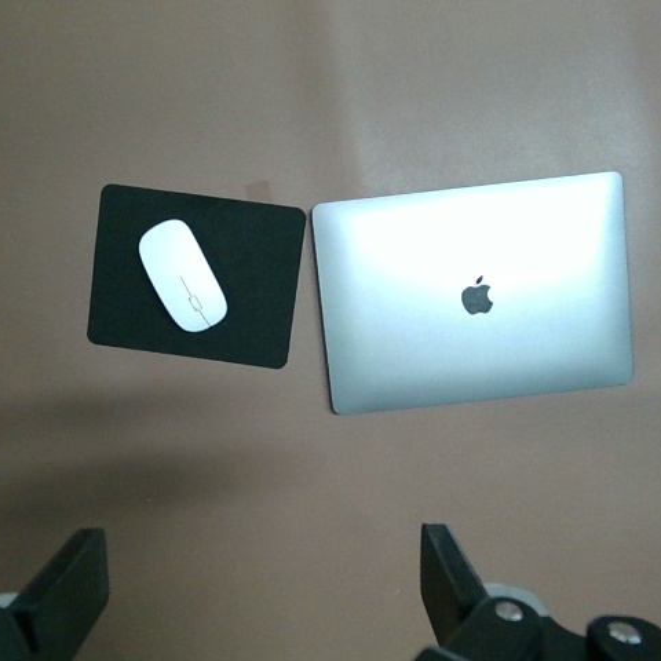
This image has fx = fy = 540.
how long the white mouse in real life
=> about 112 mm
need width of the white mouse
=> about 54 mm
Say the depth of the white mouse.
=> about 512 mm
